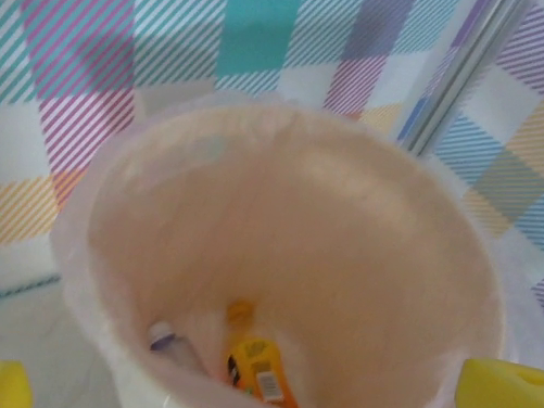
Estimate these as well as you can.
1. Of the white-capped bottle located at (166, 342) or the orange-labelled bottle located at (262, 372), which would a right-moving sweep hit last?
the orange-labelled bottle
2. With x increasing rightward in the image, would sorting the list [the white-capped bottle located at (166, 342), the orange-labelled bottle located at (262, 372)] by descending x leave it unchanged?
no
3. When the bin located at (116, 287) is dragged toward the photo's centre, which side of it leads, left or right?
right
